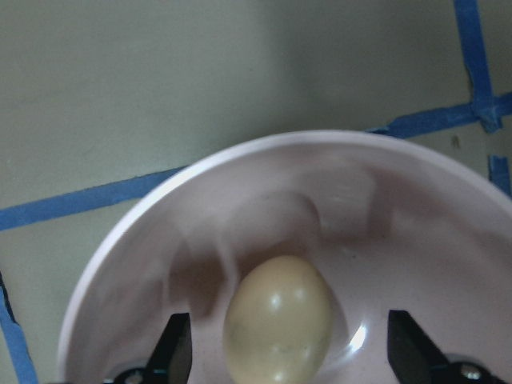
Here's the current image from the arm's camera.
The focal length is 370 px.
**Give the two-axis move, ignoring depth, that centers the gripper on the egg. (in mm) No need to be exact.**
left by 5 millimeters, then up by 11 millimeters

